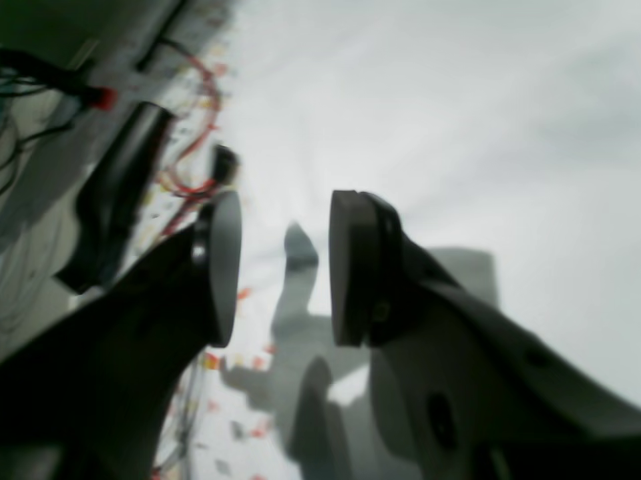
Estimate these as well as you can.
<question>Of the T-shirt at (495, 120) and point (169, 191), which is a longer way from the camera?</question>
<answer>Point (169, 191)</answer>
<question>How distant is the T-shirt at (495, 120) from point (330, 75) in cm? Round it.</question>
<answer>10 centimeters</answer>
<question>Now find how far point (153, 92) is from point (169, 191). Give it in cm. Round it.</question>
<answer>16 centimeters</answer>
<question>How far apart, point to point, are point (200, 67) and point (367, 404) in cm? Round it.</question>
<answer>31 centimeters</answer>
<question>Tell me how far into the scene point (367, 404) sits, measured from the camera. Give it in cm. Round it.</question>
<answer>14 centimeters</answer>
